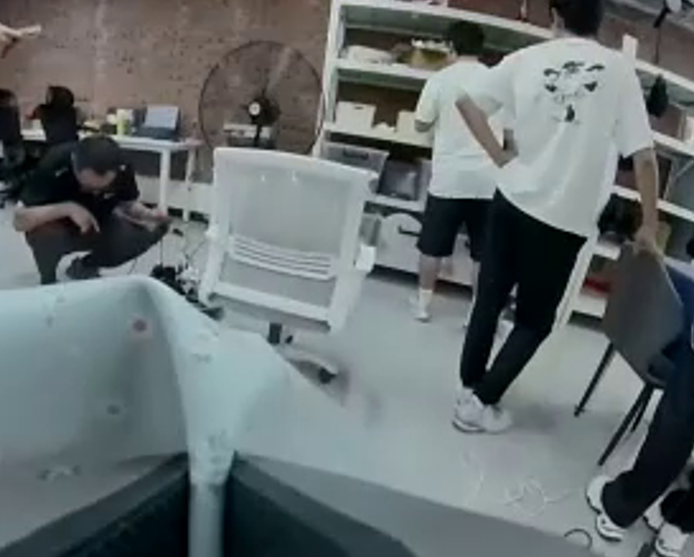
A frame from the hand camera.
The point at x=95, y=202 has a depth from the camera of 1.4 metres.
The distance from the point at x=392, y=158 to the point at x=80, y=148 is 2.1 metres.
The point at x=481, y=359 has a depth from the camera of 1.6 metres.
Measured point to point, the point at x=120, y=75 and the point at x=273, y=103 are 2.2 metres apart.
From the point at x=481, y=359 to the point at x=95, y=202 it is 1.8 metres.
